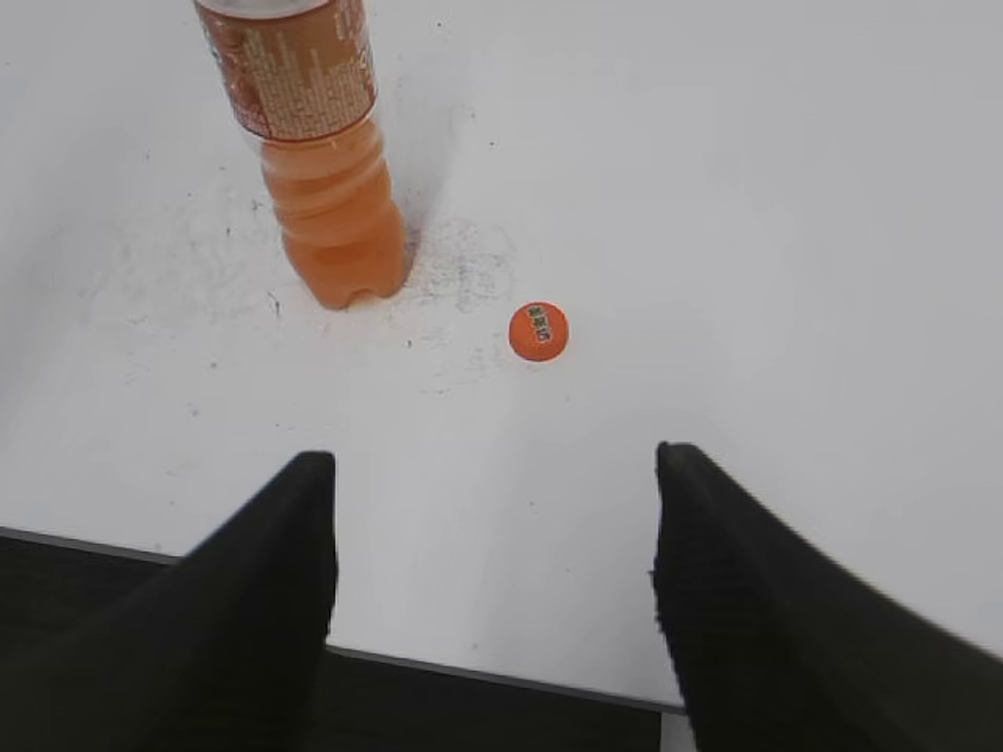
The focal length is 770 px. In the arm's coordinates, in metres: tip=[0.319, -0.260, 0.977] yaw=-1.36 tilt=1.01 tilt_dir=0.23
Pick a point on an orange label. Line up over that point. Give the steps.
Orange label: pixel (298, 71)
Where the gripper would land: (505, 707)
Gap right in the picture ≈ -0.069 m
Gap up in the picture ≈ 0.186 m
Picture right, in the arm's axes = (cos(yaw), sin(yaw)) = (cos(-1.36), sin(-1.36)) = (0.209, -0.978)
Picture up, in the arm's axes = (-sin(yaw), cos(yaw)) = (0.978, 0.209)
Move = gap right × picture right + gap up × picture up = -0.069 × (0.209, -0.978) + 0.186 × (0.978, 0.209) = (0.167, 0.106) m
New position = tip + move = (0.319, -0.260) + (0.167, 0.106) = (0.486, -0.154) m
Length of the move = √(0.167² + 0.106²) = 0.198 m
Lined up already (within 0.02 m)? 0.198 ≥ 0.02, so no
